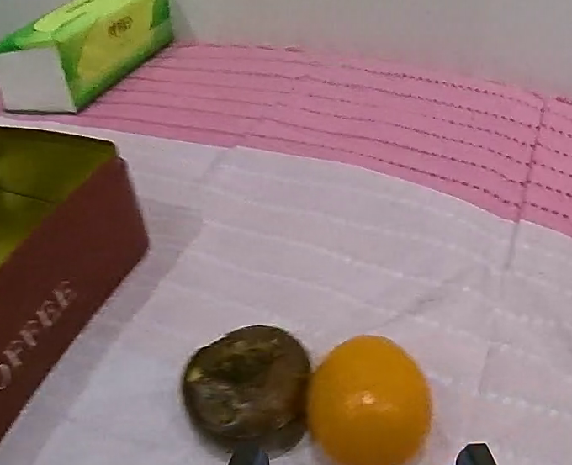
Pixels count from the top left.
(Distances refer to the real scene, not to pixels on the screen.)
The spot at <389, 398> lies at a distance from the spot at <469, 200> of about thirteen centimetres.
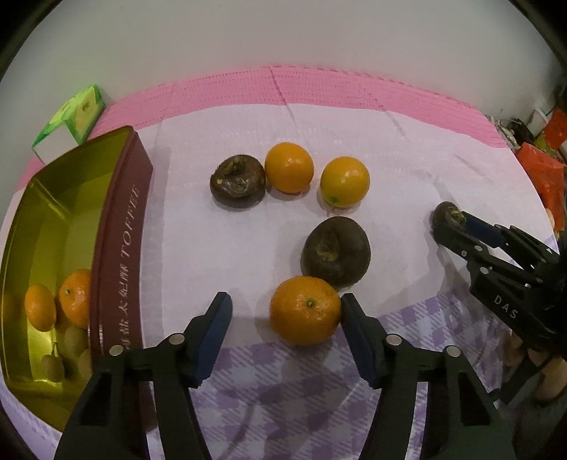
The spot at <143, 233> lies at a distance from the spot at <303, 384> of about sixteen centimetres.
